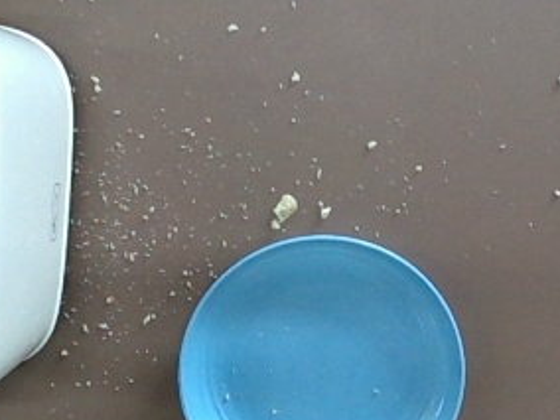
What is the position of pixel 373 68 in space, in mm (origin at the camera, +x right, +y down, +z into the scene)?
(65, -98, 526)

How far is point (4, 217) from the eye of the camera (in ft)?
1.350

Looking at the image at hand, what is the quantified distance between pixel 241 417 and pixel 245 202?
155 millimetres

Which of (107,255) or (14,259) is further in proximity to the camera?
(107,255)

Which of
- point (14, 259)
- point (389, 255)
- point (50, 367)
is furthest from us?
point (50, 367)

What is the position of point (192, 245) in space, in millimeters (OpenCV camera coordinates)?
(-61, 25, 541)

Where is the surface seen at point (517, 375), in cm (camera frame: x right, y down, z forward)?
(17.3, 12.0, 55.0)

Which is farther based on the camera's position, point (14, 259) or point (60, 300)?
point (60, 300)

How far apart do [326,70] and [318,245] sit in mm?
121

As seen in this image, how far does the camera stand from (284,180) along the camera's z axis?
21.07 inches

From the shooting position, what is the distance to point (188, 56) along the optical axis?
1.724ft

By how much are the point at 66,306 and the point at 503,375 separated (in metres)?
0.319

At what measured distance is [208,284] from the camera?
0.544 m

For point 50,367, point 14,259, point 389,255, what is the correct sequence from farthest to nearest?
1. point 50,367
2. point 389,255
3. point 14,259

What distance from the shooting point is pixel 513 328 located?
546 millimetres

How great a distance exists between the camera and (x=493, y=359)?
1.802 feet

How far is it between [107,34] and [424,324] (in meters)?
0.296

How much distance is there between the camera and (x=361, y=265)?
20.76 inches

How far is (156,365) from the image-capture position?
55.1cm

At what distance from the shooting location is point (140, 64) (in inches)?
20.71

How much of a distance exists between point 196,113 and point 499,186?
8.60 inches

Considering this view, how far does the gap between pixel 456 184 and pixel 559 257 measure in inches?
3.60

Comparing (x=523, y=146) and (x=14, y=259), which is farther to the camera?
(x=523, y=146)
